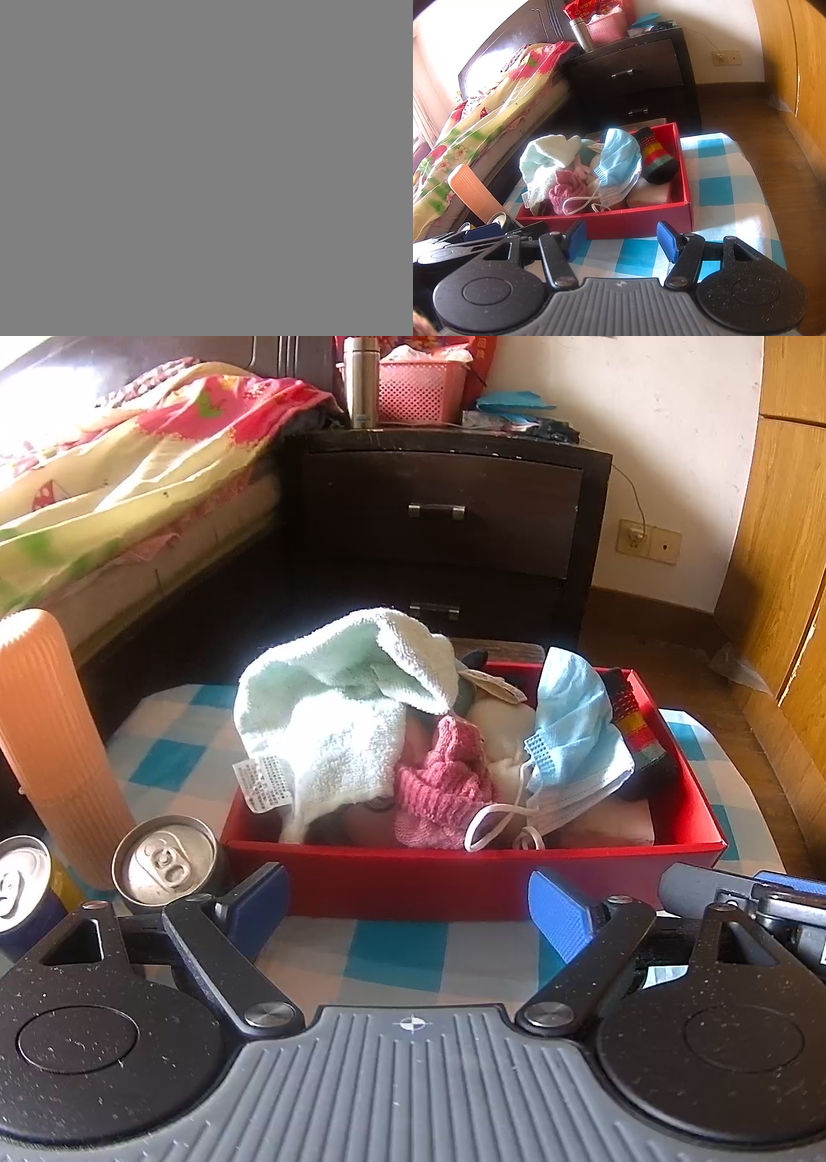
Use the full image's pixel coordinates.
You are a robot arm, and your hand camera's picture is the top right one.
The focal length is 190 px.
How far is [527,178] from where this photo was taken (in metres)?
0.343

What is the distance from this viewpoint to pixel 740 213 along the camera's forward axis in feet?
0.784

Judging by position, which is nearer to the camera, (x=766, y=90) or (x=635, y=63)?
(x=635, y=63)

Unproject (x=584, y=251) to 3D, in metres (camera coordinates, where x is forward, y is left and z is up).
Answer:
(0.293, 0.060, -0.115)

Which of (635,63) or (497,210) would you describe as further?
(635,63)

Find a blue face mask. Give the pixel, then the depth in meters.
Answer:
(619, 168), 0.265 meters

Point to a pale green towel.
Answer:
[547,157]

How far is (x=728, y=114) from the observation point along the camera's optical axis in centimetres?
85.6

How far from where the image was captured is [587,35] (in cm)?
68.6

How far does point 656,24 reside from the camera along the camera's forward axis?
0.605 meters

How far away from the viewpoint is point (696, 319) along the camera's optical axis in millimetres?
39

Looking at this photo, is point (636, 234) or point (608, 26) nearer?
point (636, 234)

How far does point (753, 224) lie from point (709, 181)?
106mm

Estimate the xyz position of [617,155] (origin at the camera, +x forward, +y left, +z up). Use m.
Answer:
(0.268, 0.006, 0.034)

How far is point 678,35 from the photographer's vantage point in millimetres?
522

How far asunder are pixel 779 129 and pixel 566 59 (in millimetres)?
1063

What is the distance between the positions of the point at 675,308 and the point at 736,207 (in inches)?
10.08

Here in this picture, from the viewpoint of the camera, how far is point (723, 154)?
32.5cm

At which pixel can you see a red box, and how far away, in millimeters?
(638,222), 247 millimeters

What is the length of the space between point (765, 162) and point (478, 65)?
2.113 meters
